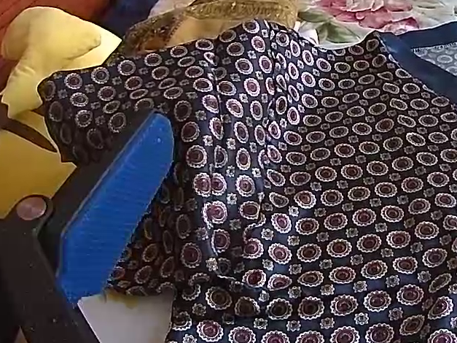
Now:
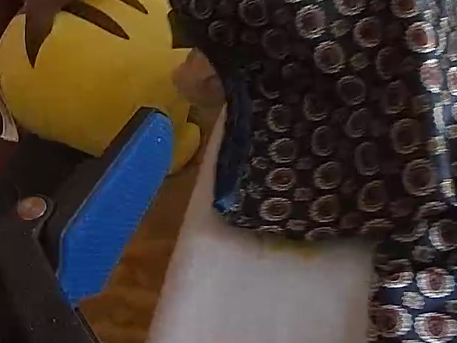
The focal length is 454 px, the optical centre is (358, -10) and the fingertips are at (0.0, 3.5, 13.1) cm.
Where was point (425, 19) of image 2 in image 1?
[202, 142]
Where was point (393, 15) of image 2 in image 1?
[181, 140]
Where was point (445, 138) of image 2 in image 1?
[220, 228]
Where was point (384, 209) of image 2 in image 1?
[171, 275]
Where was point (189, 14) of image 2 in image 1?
[60, 140]
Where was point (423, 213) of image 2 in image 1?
[194, 280]
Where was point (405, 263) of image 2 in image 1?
[186, 314]
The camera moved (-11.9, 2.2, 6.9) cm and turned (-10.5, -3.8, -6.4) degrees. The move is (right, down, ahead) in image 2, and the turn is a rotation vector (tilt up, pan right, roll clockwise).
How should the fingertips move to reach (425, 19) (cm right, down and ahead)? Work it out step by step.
Match in image 1: (202, 142)
Lens distortion: too large to triangulate
Depth by eye: about 21.2 cm
Right of the camera = (x - centre x) * depth / focal length = (425 - 358) * 21.2 / 454 = 3.1 cm
Down from the camera = (y - centre y) * depth / focal length = (19 - (-10)) * 21.2 / 454 = 1.4 cm
From the fingertips = (right, down, depth) - fingertips = (3.1, 1.4, 21.2) - (0.0, 3.5, 13.1) = (3.1, -2.1, 8.1) cm
Between the fingers? no
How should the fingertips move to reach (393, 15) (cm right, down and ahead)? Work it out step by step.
Match in image 1: (181, 140)
Lens distortion: too large to triangulate
Depth by eye: about 21.4 cm
Right of the camera = (x - centre x) * depth / focal length = (393 - 358) * 21.4 / 454 = 1.6 cm
Down from the camera = (y - centre y) * depth / focal length = (15 - (-10)) * 21.4 / 454 = 1.2 cm
From the fingertips = (right, down, depth) - fingertips = (1.6, 1.2, 21.4) - (0.0, 3.5, 13.1) = (1.6, -2.3, 8.3) cm
Between the fingers? no
